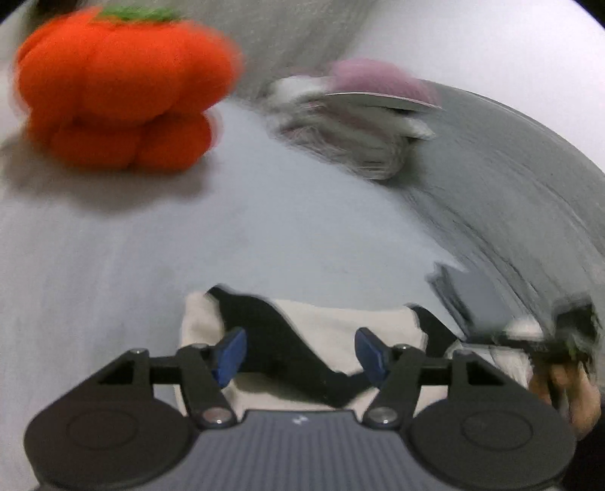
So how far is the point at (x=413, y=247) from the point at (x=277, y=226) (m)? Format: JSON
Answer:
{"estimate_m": 0.411}
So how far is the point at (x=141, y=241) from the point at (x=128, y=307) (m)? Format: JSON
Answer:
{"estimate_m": 0.094}
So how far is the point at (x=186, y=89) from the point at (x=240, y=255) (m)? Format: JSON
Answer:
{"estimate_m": 0.224}
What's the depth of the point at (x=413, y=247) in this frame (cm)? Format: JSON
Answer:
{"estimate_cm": 69.3}
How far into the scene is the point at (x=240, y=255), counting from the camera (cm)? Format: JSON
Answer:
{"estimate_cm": 34.1}
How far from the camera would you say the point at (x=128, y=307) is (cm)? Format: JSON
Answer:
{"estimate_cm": 20.7}
